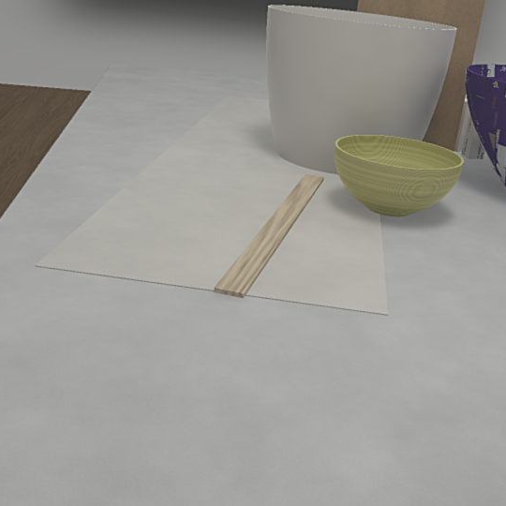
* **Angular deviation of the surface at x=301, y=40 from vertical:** 3 degrees
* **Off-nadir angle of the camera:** 67 degrees
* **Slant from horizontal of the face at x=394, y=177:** 83 degrees
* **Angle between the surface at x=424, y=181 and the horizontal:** 82 degrees
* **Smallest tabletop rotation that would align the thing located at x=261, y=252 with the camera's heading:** 14 degrees
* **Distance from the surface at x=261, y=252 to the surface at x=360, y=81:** 25.4 cm
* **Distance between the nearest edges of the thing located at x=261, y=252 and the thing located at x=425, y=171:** 3.2 cm
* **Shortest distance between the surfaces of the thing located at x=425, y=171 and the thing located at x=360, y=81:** 2.8 cm
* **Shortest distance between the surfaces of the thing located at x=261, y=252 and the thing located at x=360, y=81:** 2.7 cm
